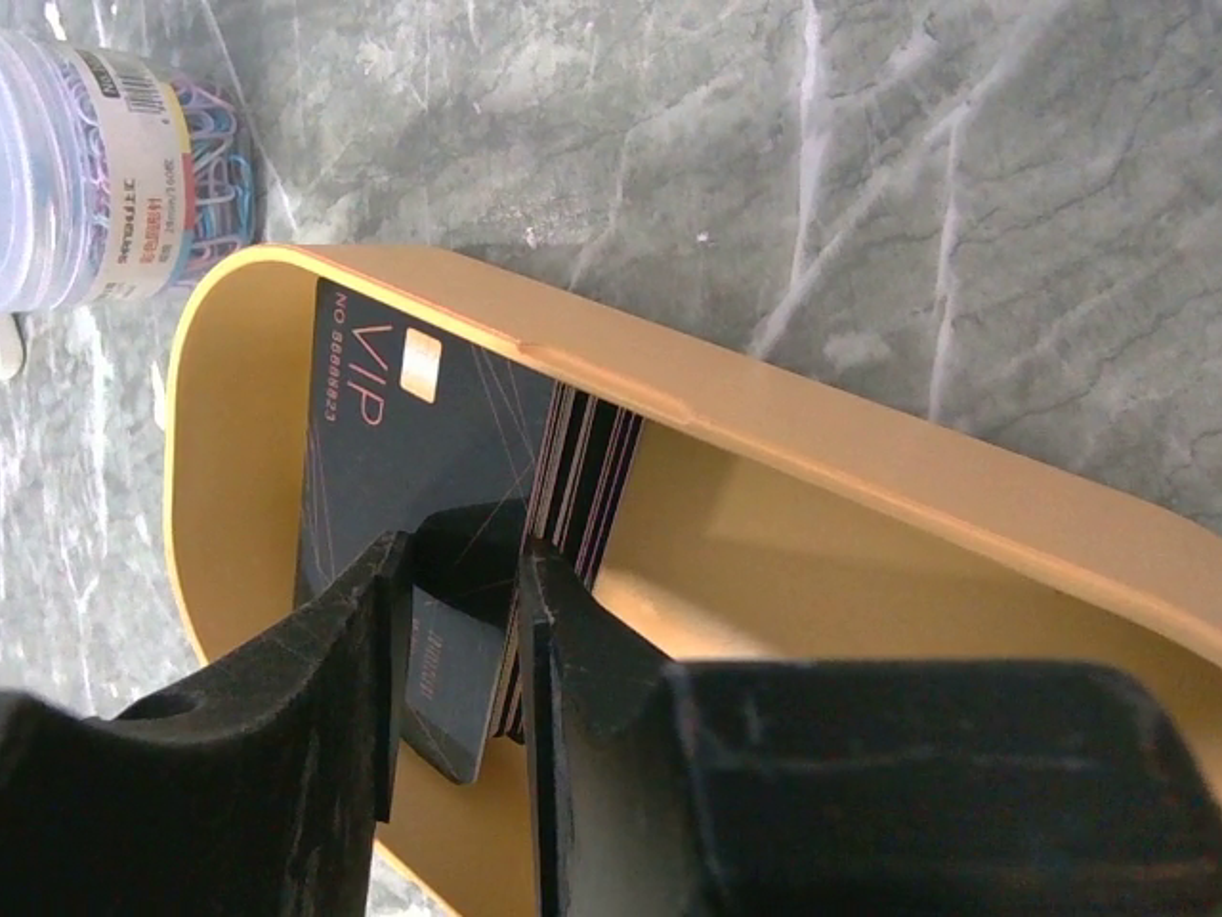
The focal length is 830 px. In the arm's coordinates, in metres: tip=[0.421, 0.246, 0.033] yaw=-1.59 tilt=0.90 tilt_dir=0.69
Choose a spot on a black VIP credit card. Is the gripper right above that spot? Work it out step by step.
Black VIP credit card: at (464, 453)
Where the gripper would land: (468, 558)
Offset right in the picture ≈ 0.005 m
Offset up in the picture ≈ 0.021 m
Picture right, in the arm's axes = (cos(yaw), sin(yaw)) = (cos(-1.59), sin(-1.59)) = (-0.019, -1.000)
Picture up, in the arm's axes = (-sin(yaw), cos(yaw)) = (1.000, -0.019)
Move = offset right × picture right + offset up × picture up = 0.005 × (-0.019, -1.000) + 0.021 × (1.000, -0.019) = (0.021, -0.005) m
Goal = tip + move = (0.421, 0.246) + (0.021, -0.005) = (0.442, 0.241) m
Distance to move = √(0.021² + (-0.005)²) = 0.022 m
Lined up (within 0.02 m)? 0.022 ≥ 0.02, so no
